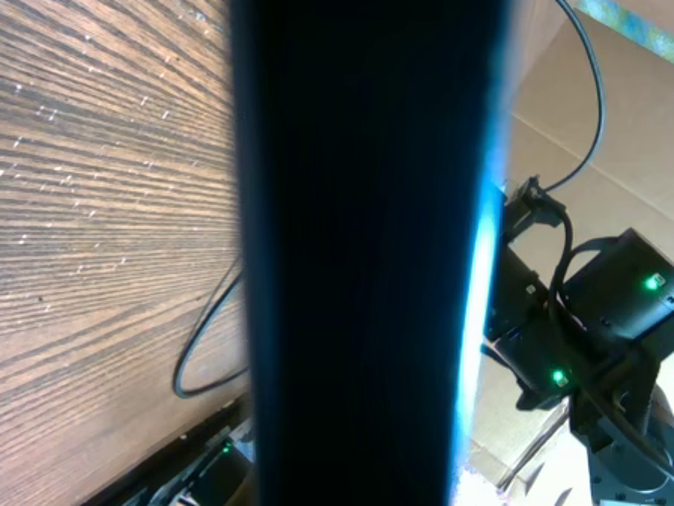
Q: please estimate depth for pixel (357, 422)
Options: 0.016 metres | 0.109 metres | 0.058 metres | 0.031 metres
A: 0.058 metres
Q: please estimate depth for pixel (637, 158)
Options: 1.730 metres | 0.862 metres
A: 0.862 metres
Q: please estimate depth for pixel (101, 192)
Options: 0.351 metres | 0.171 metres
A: 0.171 metres
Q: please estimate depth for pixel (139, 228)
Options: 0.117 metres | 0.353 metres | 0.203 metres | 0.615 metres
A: 0.203 metres
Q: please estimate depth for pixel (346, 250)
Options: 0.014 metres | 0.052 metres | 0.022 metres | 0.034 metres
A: 0.052 metres
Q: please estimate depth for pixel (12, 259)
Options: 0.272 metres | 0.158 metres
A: 0.158 metres
